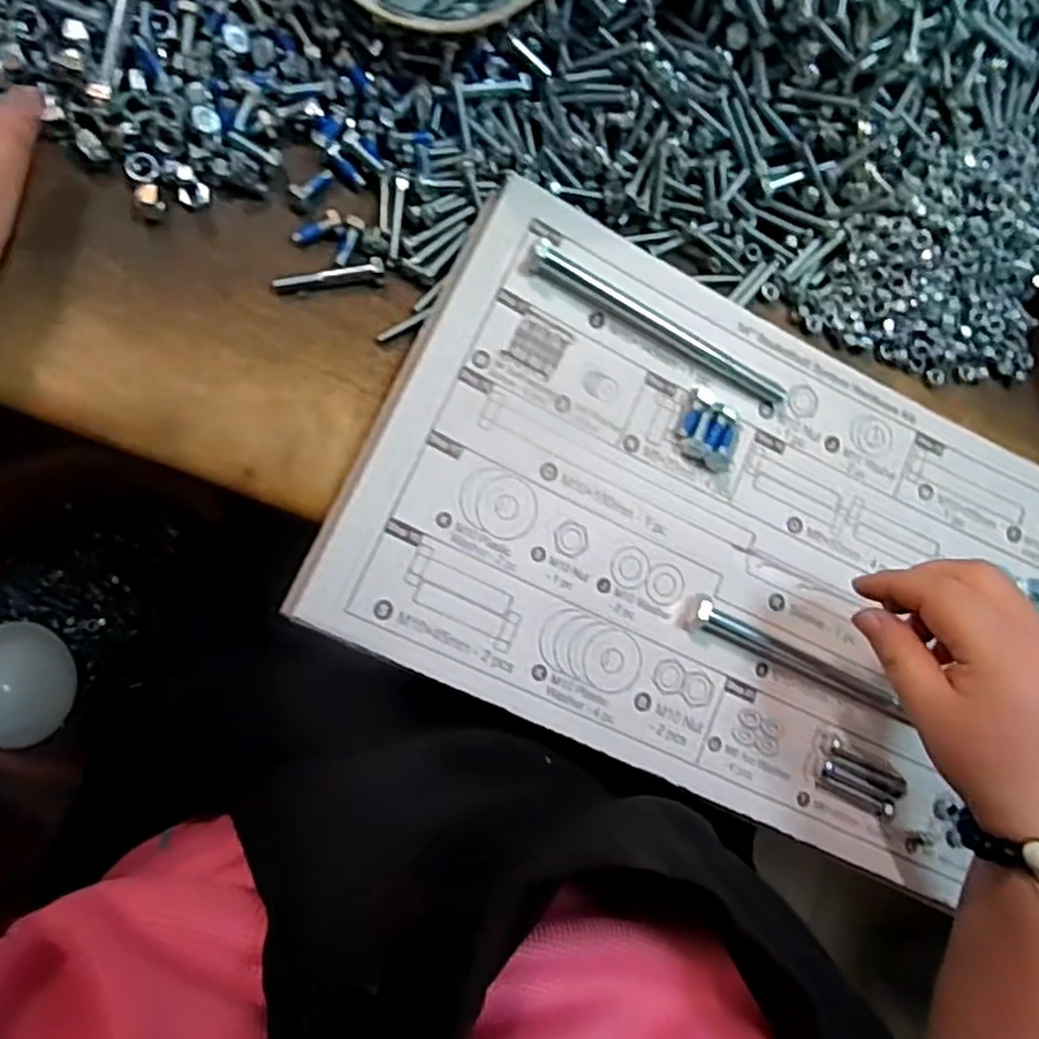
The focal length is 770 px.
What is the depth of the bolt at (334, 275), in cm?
38.4
